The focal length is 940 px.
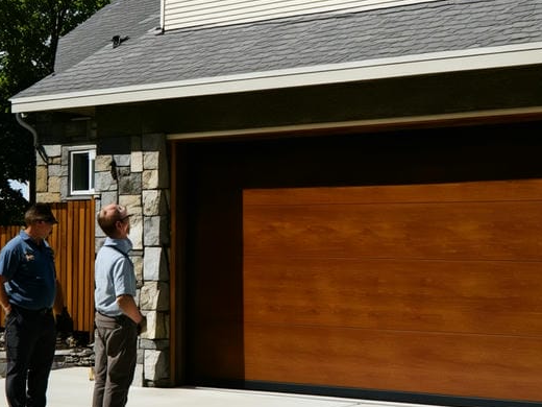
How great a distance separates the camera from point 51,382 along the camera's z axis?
9.82m

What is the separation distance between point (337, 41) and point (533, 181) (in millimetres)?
2255

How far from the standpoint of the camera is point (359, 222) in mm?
8840

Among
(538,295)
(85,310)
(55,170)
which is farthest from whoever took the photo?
(55,170)

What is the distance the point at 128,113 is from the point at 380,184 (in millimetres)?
2835

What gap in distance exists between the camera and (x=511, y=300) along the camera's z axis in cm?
805

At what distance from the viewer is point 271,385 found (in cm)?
925

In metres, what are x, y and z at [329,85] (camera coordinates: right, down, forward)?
(0.55, -1.10, 8.73)

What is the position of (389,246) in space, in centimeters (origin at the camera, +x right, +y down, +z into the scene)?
(109, 40, 866)

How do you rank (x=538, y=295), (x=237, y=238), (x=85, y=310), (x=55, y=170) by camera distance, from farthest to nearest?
(x=55, y=170) > (x=85, y=310) > (x=237, y=238) > (x=538, y=295)

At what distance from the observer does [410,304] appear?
8.53m

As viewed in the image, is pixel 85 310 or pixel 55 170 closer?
pixel 85 310

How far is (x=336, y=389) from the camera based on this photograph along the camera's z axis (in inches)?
351

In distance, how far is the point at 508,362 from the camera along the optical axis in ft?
26.4

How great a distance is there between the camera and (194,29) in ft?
34.6

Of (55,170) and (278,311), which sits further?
(55,170)

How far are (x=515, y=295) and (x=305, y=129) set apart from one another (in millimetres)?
2492

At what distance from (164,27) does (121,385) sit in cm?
550

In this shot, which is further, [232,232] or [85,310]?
[85,310]

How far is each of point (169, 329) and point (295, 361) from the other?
1.38 meters

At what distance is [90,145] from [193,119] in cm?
861

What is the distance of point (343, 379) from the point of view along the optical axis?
8.87 meters

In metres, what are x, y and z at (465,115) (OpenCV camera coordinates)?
(1.68, -0.76, 8.08)
